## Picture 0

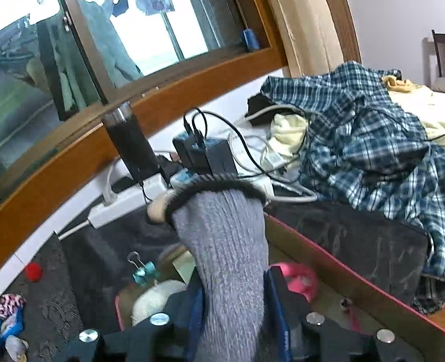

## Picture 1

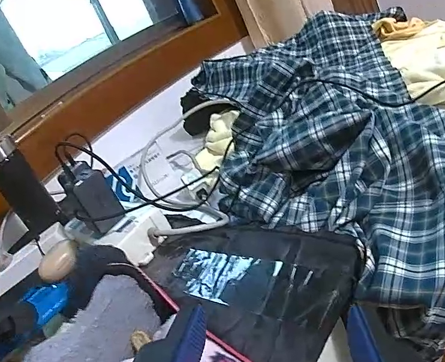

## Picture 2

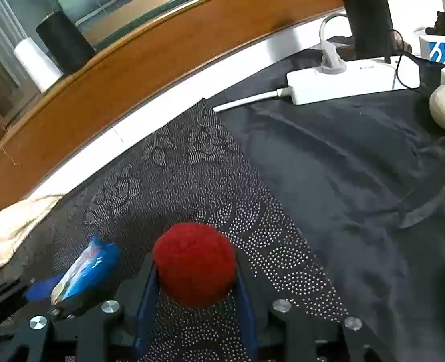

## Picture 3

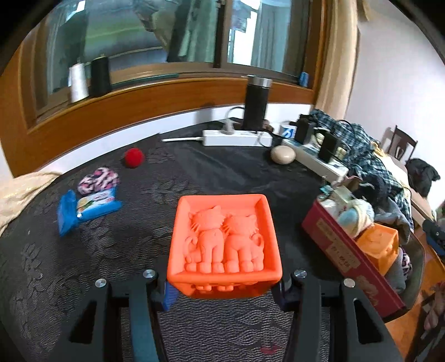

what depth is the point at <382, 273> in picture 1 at It's roughly 23.8 cm from the lens.
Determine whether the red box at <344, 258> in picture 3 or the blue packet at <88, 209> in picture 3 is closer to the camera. The red box is closer to the camera.
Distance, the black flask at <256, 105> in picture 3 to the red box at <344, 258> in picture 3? ~41.7 cm
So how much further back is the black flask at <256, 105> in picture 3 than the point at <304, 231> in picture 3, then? 17.4 cm.
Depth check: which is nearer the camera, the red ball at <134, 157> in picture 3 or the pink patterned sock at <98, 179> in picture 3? The pink patterned sock sits closer.
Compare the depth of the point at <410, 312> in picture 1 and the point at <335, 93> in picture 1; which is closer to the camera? The point at <410, 312> in picture 1 is nearer.
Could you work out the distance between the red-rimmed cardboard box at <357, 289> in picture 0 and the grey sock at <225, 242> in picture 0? They're about 12.3 cm apart.
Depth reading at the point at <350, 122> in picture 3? Estimated at 177.8 cm.
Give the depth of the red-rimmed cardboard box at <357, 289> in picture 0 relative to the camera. Roughly 14.7 cm from the viewpoint.
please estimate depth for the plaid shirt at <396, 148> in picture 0 Looks like 26.7 cm.
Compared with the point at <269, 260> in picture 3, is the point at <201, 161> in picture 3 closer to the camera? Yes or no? No.
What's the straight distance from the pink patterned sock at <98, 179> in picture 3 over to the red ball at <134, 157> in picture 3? The distance is about 9.8 cm.
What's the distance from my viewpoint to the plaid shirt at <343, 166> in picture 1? Estimated at 31.3 cm.
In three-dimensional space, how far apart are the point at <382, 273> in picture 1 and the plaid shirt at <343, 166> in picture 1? Approximately 10.9 cm.
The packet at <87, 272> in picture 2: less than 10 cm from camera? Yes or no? No.
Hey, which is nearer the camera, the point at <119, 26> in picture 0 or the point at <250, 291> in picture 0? It looks like the point at <250, 291> in picture 0 is nearer.
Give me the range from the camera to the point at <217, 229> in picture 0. 10.3 cm or so.
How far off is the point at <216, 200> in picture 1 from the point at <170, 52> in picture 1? Looks like 63.1 cm.
